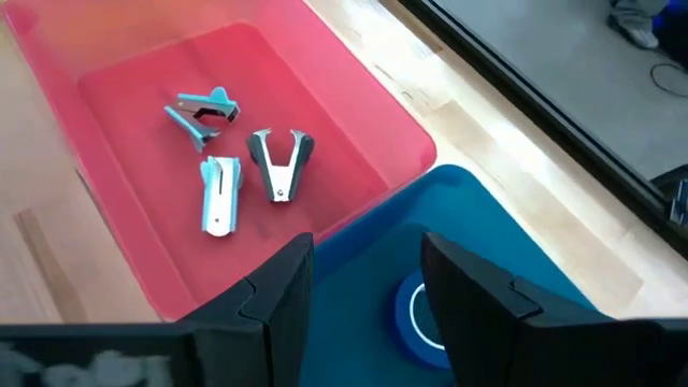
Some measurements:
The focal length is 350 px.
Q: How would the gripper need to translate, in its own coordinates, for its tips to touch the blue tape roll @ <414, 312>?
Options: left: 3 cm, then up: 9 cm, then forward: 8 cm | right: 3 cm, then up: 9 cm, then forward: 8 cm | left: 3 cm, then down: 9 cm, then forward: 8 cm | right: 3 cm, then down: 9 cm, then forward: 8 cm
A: right: 3 cm, then down: 9 cm, then forward: 8 cm
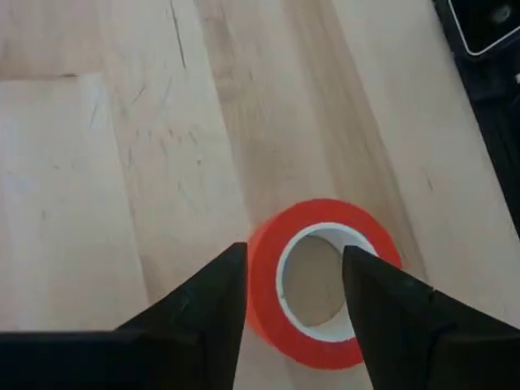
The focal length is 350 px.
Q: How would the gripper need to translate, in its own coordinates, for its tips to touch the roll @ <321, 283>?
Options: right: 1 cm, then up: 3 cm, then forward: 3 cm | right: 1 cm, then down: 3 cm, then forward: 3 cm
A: right: 1 cm, then down: 3 cm, then forward: 3 cm
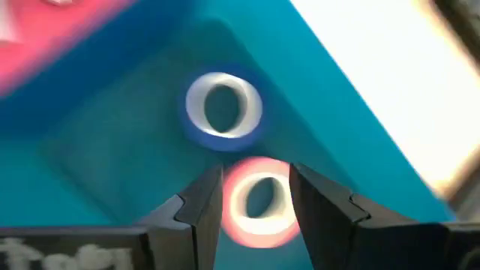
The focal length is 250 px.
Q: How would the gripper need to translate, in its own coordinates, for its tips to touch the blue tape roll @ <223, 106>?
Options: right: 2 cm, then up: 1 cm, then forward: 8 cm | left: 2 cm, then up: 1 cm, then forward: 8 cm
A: left: 2 cm, then up: 1 cm, then forward: 8 cm
